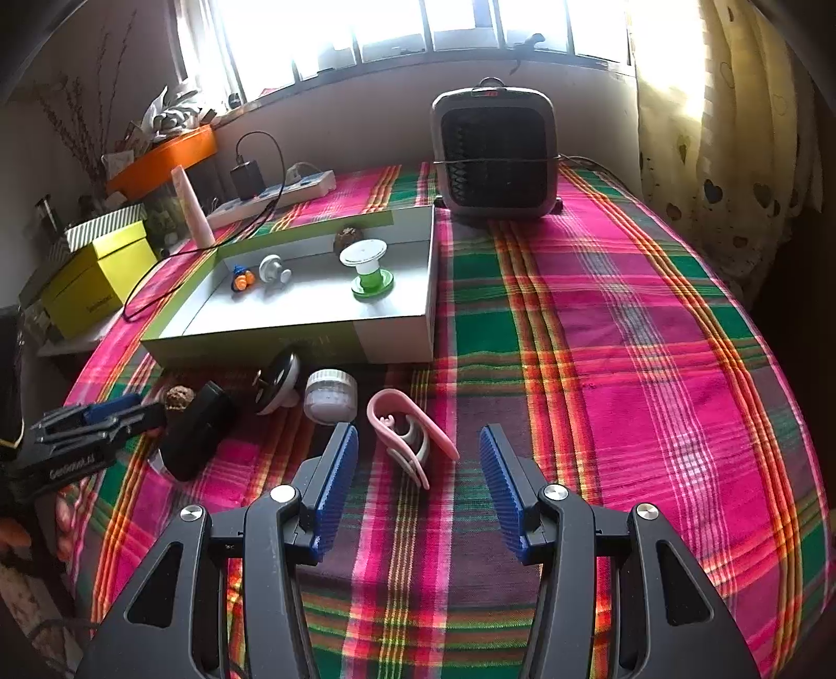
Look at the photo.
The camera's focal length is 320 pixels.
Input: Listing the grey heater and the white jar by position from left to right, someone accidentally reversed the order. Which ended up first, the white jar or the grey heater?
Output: the grey heater
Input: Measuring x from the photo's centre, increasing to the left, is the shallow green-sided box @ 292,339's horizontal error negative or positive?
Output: positive
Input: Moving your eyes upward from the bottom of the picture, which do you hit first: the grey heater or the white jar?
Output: the white jar
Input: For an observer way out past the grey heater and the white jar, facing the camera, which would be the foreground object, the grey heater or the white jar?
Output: the grey heater
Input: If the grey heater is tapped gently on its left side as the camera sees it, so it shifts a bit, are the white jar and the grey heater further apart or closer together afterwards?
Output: further apart
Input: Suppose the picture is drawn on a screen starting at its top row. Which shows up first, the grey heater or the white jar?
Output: the grey heater
